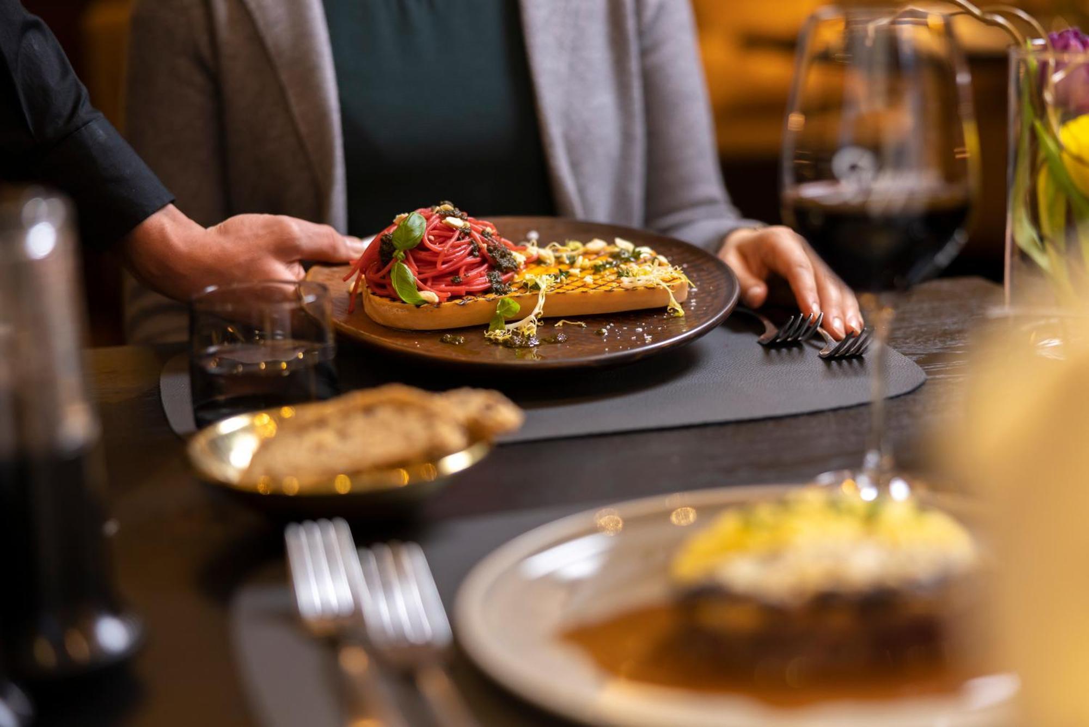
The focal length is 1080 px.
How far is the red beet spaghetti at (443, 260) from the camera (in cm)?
142.4
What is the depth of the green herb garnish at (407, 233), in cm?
138.5
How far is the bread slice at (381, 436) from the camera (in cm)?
84.8
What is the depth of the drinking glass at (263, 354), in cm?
105.3
